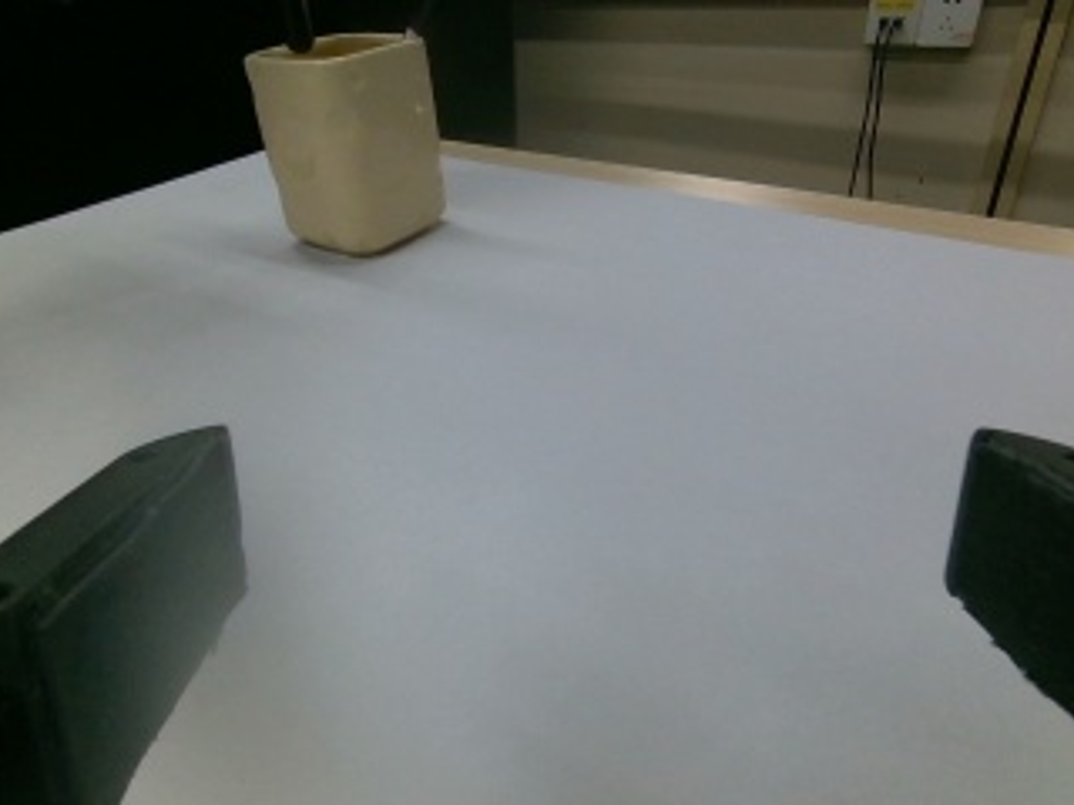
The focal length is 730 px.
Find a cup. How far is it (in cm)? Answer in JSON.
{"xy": [347, 115], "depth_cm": 38.0}
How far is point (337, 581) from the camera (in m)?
0.22
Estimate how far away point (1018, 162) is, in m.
1.25
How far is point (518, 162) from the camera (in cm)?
63.5
